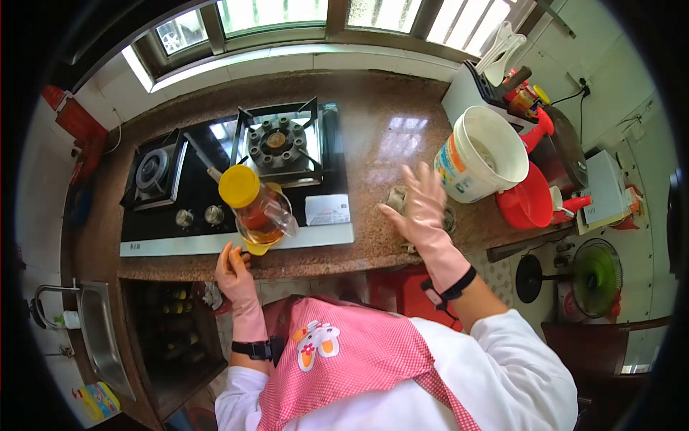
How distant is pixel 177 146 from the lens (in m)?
0.436

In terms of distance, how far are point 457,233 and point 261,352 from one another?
0.541 m

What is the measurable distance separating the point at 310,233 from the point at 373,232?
14.5cm

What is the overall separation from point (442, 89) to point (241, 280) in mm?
797

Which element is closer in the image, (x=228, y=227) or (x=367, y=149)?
(x=228, y=227)

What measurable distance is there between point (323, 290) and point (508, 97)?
123.5 centimetres

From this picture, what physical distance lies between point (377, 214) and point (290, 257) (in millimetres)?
222

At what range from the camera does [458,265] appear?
13.26 inches

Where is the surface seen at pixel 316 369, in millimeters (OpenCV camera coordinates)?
(-37, 158, 200)

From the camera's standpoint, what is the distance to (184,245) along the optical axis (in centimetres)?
42.5

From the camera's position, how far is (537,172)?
0.525m

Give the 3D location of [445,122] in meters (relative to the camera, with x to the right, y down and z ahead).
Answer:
(0.316, -0.339, 0.622)

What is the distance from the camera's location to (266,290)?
1168mm

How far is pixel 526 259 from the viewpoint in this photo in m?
1.308

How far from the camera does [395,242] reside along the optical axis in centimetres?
50.7

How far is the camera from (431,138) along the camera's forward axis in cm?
59.5

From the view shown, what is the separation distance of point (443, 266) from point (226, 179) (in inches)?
14.20

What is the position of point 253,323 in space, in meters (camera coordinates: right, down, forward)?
(-0.177, 0.181, 0.345)

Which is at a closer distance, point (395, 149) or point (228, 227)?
point (228, 227)

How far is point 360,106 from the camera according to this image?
1.925 feet
